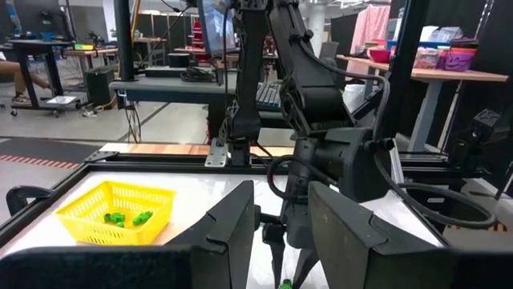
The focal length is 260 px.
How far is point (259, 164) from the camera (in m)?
0.665
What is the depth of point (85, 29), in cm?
433.6
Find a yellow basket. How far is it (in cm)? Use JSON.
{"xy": [115, 197], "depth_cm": 48.7}
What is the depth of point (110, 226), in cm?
37.4
